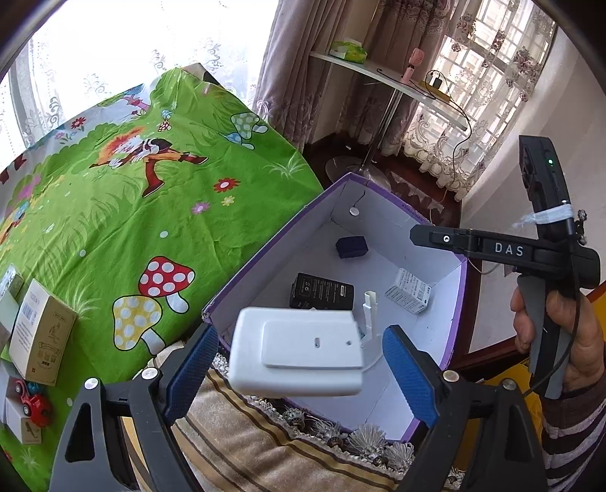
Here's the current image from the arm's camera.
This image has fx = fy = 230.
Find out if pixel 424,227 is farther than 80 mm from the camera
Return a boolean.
True
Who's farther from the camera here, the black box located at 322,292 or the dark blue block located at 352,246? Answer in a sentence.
That would be the dark blue block.
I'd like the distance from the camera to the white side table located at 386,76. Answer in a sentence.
I'd estimate 645 mm.
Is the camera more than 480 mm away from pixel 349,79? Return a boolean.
True
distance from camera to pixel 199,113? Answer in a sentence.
It's about 336 mm away.
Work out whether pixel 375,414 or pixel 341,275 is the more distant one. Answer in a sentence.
Pixel 341,275 is further.
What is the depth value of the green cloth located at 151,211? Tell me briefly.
About 247 mm.
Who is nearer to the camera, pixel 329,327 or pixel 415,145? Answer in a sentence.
I'd say pixel 329,327.
